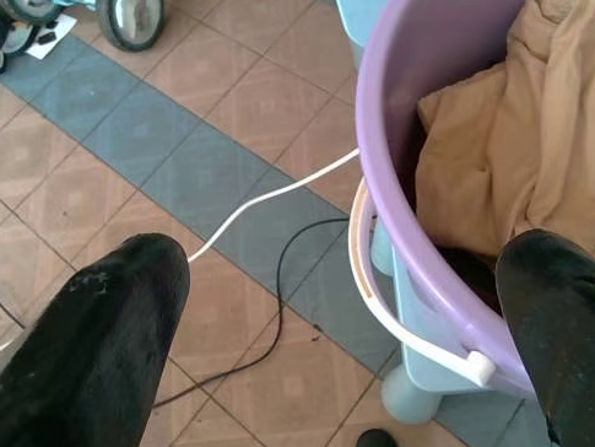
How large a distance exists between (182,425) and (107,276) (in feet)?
2.716

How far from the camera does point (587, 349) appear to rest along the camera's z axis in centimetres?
6.8

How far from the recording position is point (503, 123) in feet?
1.048

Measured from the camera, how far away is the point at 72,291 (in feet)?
0.236

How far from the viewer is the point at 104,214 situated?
0.992 meters

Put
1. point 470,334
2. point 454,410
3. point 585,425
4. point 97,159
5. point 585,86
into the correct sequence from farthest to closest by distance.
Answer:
point 97,159
point 454,410
point 585,86
point 470,334
point 585,425

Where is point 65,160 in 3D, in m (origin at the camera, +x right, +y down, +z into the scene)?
(-0.480, -0.130, 1.050)

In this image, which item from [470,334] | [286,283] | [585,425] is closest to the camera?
[585,425]

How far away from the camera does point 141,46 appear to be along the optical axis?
1.090 metres

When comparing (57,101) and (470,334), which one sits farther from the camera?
(57,101)

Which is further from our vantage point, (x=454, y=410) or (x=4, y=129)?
(x=4, y=129)

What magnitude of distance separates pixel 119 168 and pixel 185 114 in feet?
0.568

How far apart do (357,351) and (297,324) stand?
11.1 centimetres

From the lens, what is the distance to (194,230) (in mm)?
950

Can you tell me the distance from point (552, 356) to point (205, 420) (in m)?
0.819

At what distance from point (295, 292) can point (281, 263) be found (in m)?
0.060

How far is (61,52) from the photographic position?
1152 millimetres

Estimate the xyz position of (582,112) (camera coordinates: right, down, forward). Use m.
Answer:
(0.167, -0.065, 0.288)

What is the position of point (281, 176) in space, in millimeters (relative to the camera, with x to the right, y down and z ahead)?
(-30, -90, 959)

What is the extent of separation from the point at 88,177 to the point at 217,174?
271mm

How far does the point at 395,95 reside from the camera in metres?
0.294

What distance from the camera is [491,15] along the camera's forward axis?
342mm

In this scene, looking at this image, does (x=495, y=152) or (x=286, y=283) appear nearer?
(x=495, y=152)
